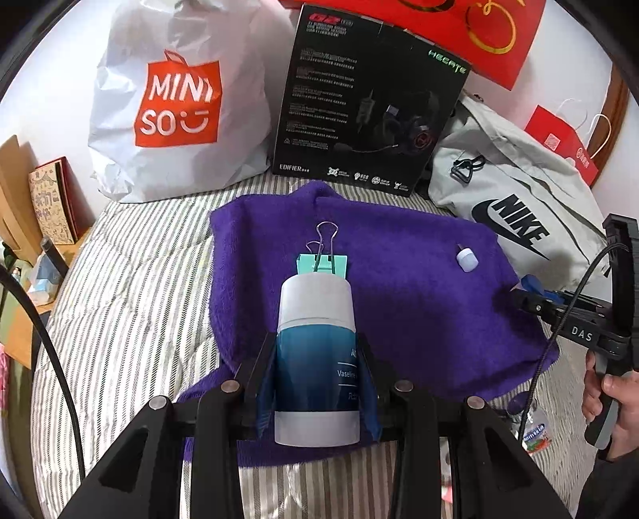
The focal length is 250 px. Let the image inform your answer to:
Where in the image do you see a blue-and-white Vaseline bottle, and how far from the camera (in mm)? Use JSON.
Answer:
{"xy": [316, 383], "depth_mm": 83}

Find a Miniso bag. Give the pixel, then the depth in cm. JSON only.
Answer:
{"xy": [180, 104], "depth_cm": 14.4}

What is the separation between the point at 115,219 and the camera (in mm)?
216

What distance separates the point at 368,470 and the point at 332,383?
11.3cm

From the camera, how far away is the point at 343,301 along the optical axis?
10.6cm

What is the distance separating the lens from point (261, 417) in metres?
0.07

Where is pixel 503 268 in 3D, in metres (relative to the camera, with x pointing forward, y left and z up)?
(0.253, -0.245, 0.011)

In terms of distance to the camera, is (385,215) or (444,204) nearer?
(385,215)

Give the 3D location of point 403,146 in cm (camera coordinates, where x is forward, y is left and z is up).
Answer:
(27.6, -11.5, 17.2)

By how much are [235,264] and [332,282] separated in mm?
94

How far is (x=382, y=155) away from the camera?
0.945ft

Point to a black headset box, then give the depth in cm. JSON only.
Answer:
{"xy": [368, 104], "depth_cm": 23.0}

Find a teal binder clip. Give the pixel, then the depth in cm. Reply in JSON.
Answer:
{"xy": [324, 262], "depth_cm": 20.5}

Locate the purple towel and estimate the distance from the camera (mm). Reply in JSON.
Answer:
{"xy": [419, 319], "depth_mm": 210}

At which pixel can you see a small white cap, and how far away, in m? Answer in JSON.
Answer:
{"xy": [467, 260], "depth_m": 0.254}

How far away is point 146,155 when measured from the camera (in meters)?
0.18

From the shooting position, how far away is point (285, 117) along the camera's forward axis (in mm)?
241

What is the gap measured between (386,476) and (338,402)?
117 mm

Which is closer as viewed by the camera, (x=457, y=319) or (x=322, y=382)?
(x=322, y=382)

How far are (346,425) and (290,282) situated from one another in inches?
2.60

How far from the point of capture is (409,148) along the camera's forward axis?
0.912ft

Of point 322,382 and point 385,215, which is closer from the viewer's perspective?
point 322,382

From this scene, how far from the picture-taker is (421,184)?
1.206ft
